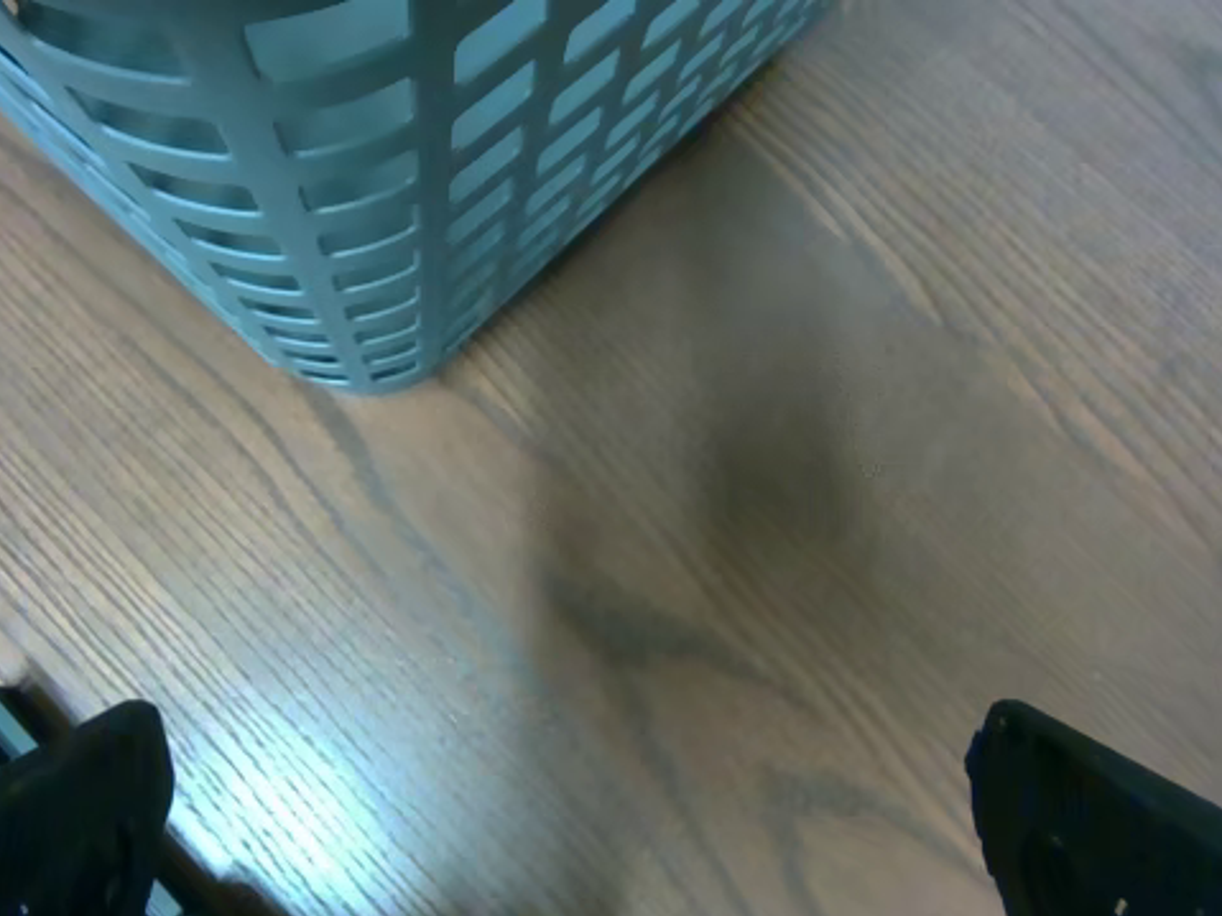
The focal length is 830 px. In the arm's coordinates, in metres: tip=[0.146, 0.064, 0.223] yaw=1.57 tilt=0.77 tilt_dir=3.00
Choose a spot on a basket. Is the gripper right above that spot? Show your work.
Basket: at (350, 154)
Where the gripper would land: (480, 731)
Error right in the image ≈ -0.036 m
Error up in the image ≈ 0.107 m
Image right, in the arm's axes = (cos(yaw), sin(yaw)) = (cos(1.57), sin(1.57)) = (0.001, 1.000)
Image up, in the arm's axes = (-sin(yaw), cos(yaw)) = (-1.000, 0.001)
Move = error right · image right + error up · image up = -0.036 · (0.001, 1.000) + 0.107 · (-1.000, 0.001) = (-0.107, -0.036) m
New position = tip + move = (0.146, 0.064) + (-0.107, -0.036) = (0.039, 0.028) m
Length of the move = √((-0.107)² + (-0.036)²) = 0.113 m
Lined up (within 0.02 m)? 0.113 ≥ 0.02, so no
